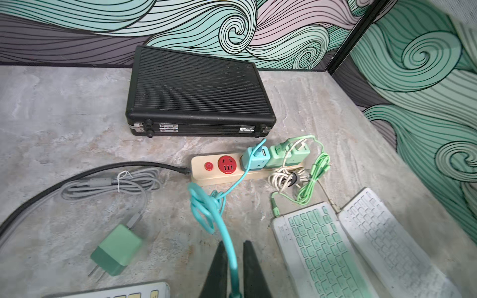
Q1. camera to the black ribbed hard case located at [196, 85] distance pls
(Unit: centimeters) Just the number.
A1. 35.9

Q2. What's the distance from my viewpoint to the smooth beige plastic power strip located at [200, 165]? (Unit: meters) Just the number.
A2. 0.305

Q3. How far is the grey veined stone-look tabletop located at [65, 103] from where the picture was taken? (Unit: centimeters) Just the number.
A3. 32.6

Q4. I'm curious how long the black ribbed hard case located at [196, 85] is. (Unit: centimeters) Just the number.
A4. 29.1

